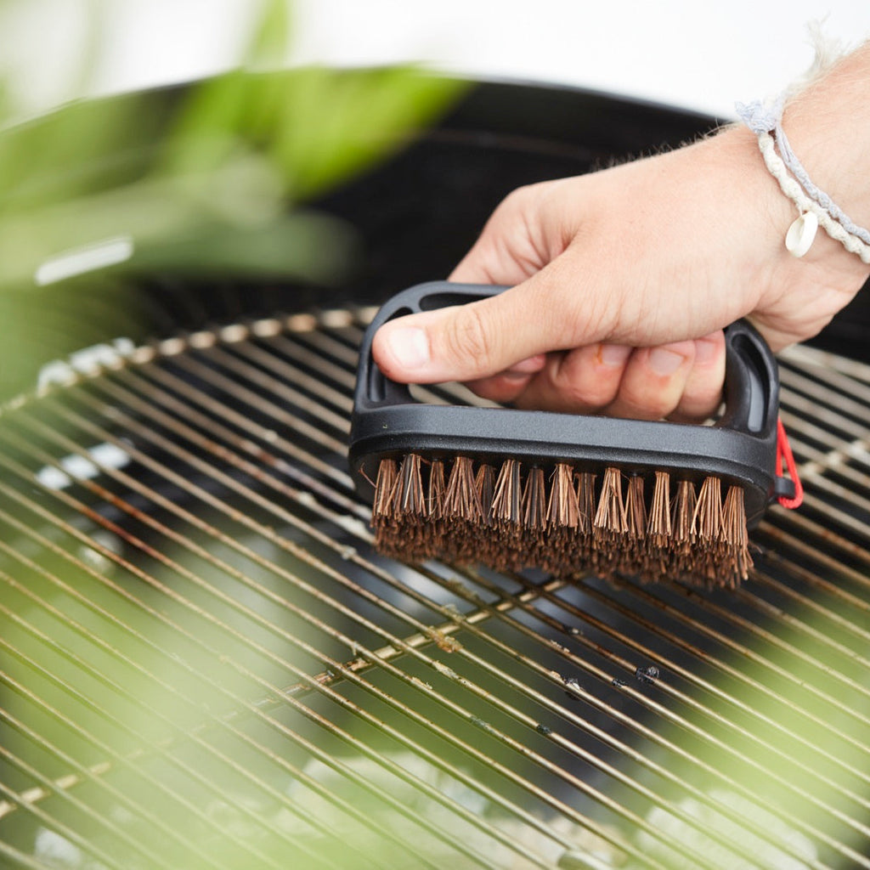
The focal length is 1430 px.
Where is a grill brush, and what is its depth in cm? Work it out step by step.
Position in the image: (569, 473)
Edge pixels: (350, 456), (792, 491)
Span in the image = sqrt((792 - 350)**2 + (491 - 456)**2) = 443 px
Actual span ~ 14.2 cm
Depth = focal length * actual span / span in the image = 1430 * 14.2 / 443 = 45.8 cm
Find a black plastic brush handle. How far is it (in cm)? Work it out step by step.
Position in the image: (573, 434)
Edge pixels: (357, 399), (774, 437)
Span in the image = sqrt((774 - 357)**2 + (437 - 399)**2) = 419 px
Actual span ~ 13.1 cm
Depth = focal length * actual span / span in the image = 1430 * 13.1 / 419 = 44.7 cm
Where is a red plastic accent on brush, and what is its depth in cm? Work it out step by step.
Position in the image: (790, 466)
Edge pixels: (777, 418), (795, 507)
Span in the image = sqrt((795 - 777)**2 + (507 - 418)**2) = 91 px
Actual span ~ 3.2 cm
Depth = focal length * actual span / span in the image = 1430 * 3.2 / 91 = 50.3 cm
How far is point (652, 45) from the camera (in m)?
0.675
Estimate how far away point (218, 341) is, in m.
0.621
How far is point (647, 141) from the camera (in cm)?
58.5
